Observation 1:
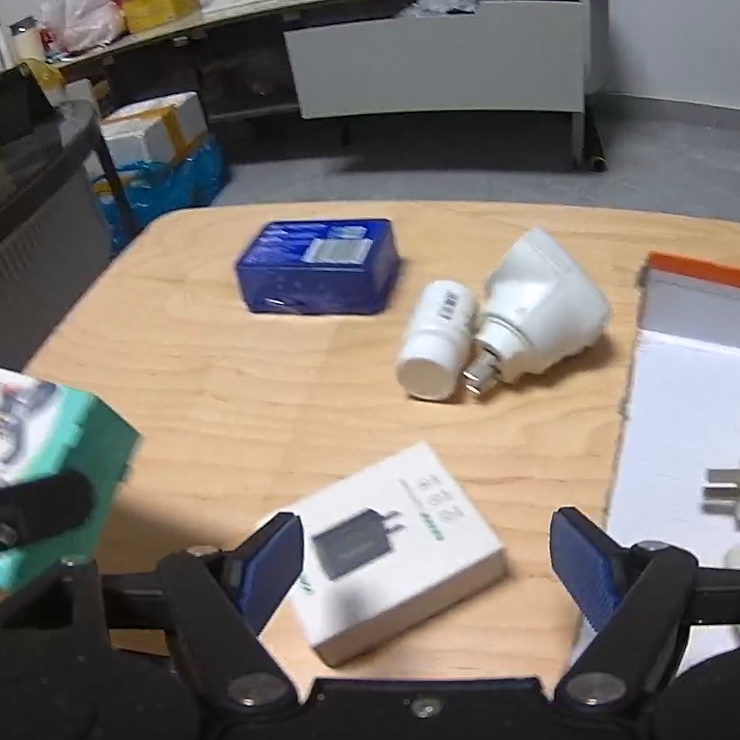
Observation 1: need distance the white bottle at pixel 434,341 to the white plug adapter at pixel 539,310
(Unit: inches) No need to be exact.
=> 2
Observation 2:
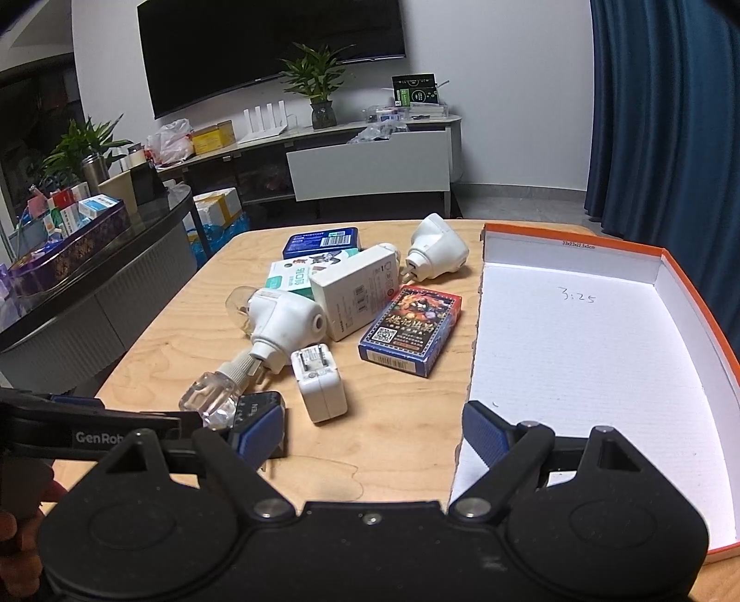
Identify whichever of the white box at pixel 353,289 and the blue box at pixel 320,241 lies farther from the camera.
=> blue box
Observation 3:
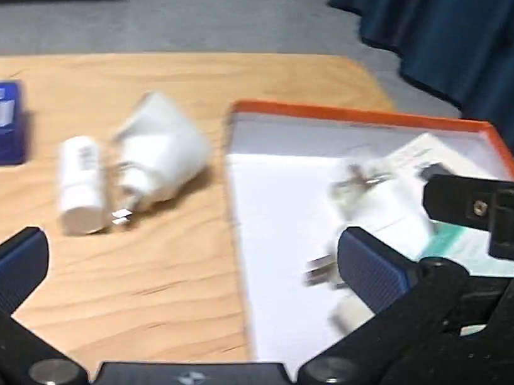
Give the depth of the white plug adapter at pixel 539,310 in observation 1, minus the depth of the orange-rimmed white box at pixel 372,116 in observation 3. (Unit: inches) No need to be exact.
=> -3
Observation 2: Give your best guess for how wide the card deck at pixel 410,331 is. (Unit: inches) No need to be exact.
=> 2
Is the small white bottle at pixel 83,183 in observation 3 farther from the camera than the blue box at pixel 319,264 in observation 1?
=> nope
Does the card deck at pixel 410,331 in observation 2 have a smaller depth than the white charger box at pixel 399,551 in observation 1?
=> nope
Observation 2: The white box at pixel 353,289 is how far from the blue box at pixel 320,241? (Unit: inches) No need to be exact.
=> 5
